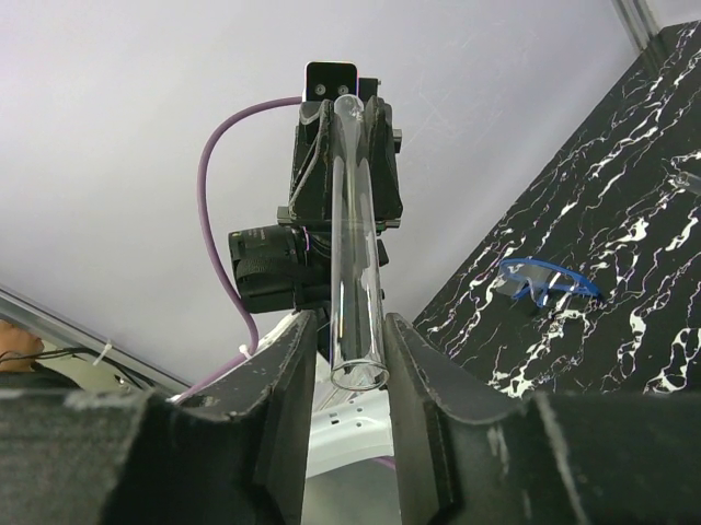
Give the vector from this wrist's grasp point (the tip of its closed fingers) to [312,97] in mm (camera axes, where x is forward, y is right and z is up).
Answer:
(187, -31, 153)

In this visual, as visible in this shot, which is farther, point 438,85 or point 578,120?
point 578,120

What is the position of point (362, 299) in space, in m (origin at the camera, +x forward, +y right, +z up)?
(0.144, 0.002, -0.011)

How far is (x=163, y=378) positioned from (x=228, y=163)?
0.357 m

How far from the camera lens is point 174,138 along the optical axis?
0.604 meters

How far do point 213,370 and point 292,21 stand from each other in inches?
22.19

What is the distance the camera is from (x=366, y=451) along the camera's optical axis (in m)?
0.458

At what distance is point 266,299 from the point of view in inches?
14.29

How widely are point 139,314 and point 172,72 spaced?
360 mm

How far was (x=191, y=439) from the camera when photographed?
42 millimetres

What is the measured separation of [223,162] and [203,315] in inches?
9.77

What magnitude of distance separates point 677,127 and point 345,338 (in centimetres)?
70.6

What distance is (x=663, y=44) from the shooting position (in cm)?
74.0

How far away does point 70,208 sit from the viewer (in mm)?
589

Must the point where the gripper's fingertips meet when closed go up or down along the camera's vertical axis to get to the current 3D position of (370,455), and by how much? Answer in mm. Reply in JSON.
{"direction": "down", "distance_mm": 184}

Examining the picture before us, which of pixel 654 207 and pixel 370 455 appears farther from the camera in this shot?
pixel 654 207

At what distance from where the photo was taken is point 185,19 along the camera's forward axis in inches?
22.23

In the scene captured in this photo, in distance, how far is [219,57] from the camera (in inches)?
23.27

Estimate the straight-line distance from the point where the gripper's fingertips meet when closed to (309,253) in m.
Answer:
0.215

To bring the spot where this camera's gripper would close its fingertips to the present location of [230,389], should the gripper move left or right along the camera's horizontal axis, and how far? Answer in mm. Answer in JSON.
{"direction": "left", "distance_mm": 22}

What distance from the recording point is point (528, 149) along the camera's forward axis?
79.2 cm

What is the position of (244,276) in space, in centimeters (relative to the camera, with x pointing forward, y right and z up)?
(34.0, -8.7, -0.7)

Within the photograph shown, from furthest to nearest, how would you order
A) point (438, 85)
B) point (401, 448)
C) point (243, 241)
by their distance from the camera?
1. point (438, 85)
2. point (243, 241)
3. point (401, 448)

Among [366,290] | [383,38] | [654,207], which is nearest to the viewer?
[366,290]

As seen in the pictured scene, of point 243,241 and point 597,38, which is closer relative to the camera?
point 243,241

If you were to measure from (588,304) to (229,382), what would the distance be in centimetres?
56.2

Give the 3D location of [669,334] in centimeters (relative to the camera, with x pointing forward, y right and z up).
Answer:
(45.6, 33.9, -7.2)
